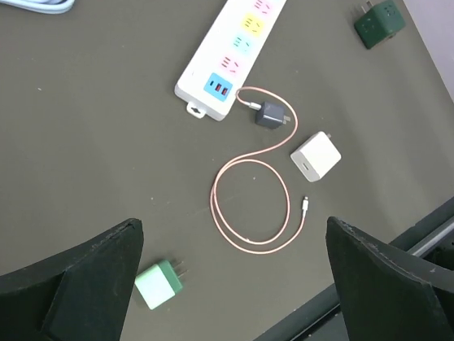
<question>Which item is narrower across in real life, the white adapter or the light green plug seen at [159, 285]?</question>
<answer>light green plug</answer>
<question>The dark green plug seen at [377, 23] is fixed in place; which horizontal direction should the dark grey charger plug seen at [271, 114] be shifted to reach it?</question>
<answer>right</answer>
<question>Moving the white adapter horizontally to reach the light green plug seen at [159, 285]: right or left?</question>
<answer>left</answer>
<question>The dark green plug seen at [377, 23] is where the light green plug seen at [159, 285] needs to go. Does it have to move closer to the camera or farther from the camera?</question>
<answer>farther</answer>
